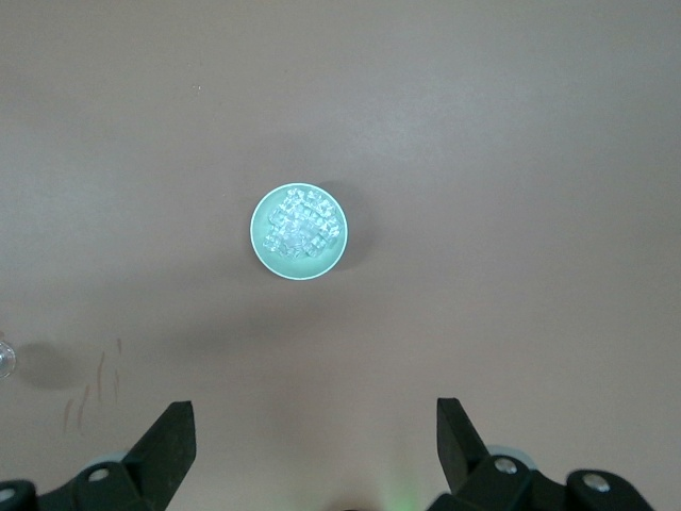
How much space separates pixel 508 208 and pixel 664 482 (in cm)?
54.2

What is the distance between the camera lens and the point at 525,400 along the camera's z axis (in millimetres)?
660

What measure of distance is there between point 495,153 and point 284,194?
0.31m

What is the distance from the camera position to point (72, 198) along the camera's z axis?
61.4 centimetres

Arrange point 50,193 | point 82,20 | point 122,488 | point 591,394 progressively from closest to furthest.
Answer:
point 122,488, point 82,20, point 50,193, point 591,394

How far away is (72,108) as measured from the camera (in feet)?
1.94

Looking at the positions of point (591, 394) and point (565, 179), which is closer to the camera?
point (565, 179)

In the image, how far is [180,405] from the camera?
0.14 meters

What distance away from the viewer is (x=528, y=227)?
60.9 cm

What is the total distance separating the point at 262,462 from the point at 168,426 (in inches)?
25.09

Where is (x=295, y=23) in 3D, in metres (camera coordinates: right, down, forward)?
(-0.066, -0.322, 0.565)

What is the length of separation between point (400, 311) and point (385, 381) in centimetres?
11.9

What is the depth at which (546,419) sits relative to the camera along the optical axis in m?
0.67

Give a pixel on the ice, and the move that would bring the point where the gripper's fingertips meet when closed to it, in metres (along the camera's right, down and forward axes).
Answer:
[300, 226], offset (-0.050, -0.104, 0.427)

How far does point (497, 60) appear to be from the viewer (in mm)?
568

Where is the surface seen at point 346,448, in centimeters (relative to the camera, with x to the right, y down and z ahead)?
(0.6, 31.9, 68.2)

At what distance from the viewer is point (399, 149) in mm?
592

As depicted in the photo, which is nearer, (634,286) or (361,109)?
(361,109)
